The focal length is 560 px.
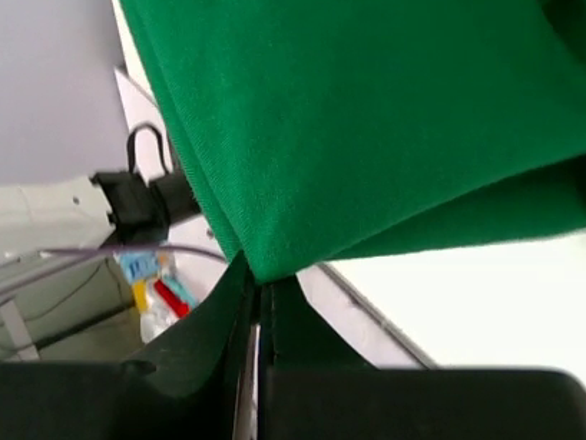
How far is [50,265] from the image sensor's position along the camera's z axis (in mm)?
910

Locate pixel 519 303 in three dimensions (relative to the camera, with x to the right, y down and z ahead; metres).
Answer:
(0.126, 0.046, 0.314)

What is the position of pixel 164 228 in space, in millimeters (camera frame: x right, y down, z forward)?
(-147, 10, 642)

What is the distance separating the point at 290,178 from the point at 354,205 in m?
0.02

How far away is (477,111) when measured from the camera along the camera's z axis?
155 millimetres

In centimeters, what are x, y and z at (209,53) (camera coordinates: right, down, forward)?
(-2.2, -4.3, 14.5)

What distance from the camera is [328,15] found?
5.88 inches

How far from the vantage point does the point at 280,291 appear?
0.356ft

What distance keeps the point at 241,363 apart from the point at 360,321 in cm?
41.1

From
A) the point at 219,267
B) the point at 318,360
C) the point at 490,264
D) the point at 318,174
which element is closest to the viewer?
the point at 318,360

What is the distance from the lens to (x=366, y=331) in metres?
0.48

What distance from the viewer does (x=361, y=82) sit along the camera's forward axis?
0.479 feet

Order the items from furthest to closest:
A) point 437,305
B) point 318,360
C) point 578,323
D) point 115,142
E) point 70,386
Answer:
1. point 115,142
2. point 437,305
3. point 578,323
4. point 318,360
5. point 70,386

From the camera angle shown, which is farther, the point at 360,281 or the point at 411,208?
the point at 360,281

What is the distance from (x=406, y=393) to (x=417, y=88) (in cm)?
12.9

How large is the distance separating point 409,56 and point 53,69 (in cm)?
77.6

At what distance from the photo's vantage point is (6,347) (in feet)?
3.06

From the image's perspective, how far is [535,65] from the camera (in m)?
0.17

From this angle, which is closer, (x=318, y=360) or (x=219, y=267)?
(x=318, y=360)

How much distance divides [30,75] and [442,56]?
778mm

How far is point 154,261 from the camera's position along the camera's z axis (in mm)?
1010

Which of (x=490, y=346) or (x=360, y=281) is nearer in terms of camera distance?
(x=490, y=346)

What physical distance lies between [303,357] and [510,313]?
0.28 metres
